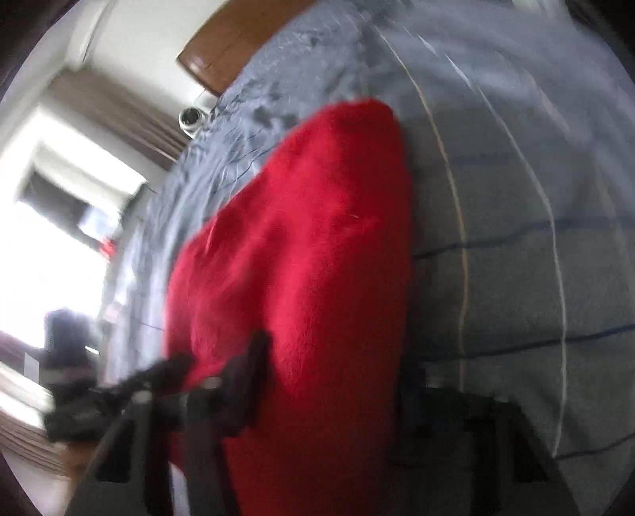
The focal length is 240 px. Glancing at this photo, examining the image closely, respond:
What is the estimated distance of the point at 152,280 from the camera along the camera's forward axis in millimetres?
319

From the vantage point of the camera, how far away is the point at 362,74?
0.636 ft

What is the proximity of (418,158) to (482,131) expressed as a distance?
44mm

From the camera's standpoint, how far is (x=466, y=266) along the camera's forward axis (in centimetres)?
8.1

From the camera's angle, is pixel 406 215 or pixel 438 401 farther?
pixel 406 215

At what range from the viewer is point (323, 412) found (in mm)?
66

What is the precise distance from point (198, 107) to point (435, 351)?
7.536ft

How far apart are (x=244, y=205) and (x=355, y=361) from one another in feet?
0.468

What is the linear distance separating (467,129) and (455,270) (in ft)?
0.286

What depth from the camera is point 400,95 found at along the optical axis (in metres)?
0.142

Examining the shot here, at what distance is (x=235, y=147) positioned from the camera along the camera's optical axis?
0.329 m

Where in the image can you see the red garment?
[317,258]

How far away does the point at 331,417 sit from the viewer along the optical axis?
6.5cm

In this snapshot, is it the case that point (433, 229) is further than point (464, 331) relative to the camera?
Yes

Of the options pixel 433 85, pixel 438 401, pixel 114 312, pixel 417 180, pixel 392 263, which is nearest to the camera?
pixel 438 401

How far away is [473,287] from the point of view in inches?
3.02

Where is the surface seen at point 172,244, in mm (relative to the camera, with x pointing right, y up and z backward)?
(-216, 39, -309)

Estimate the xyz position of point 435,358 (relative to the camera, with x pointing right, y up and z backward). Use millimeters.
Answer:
(41, -31, -76)
